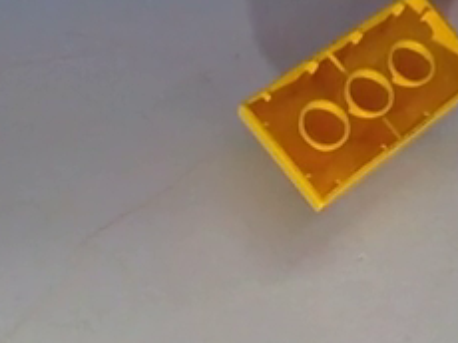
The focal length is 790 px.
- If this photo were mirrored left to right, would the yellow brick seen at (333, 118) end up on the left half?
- Yes.
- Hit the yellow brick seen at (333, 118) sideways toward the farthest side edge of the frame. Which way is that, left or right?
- Left.
